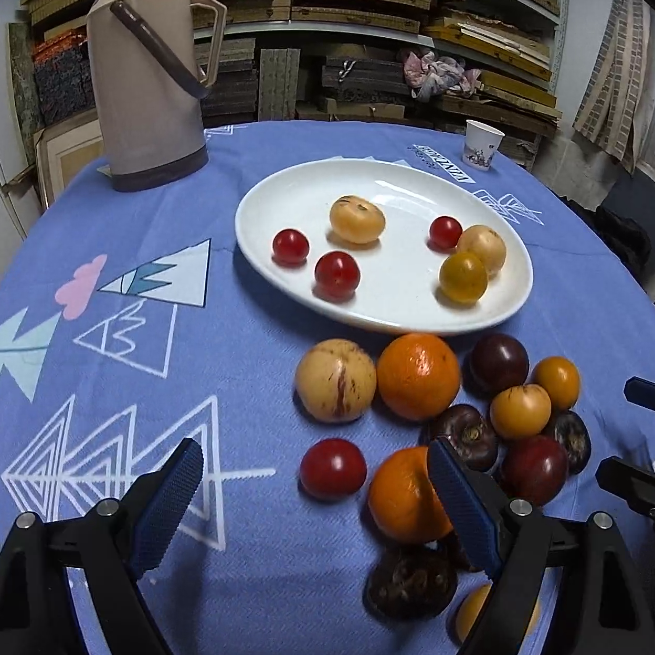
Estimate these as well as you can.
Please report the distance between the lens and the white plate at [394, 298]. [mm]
228 millimeters.

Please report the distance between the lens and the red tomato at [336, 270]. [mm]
203 millimeters.

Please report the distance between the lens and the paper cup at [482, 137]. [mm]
409 millimeters.

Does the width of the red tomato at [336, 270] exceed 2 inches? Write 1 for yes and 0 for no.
0

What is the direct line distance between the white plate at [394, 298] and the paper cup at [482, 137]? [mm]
441 millimeters.

